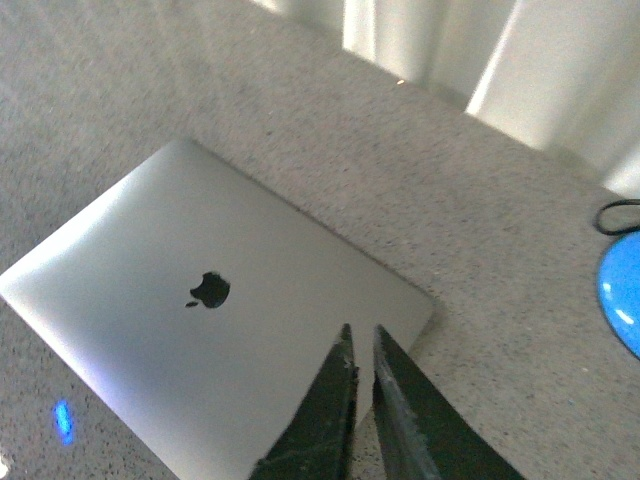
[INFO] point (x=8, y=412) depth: 0.297 m.
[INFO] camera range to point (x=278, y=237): 0.357 m.
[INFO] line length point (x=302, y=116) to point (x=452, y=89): 0.176 m.
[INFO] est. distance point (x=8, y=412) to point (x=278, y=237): 0.245 m.
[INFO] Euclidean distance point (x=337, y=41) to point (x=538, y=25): 0.247 m.
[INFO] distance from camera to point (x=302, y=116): 0.438 m.
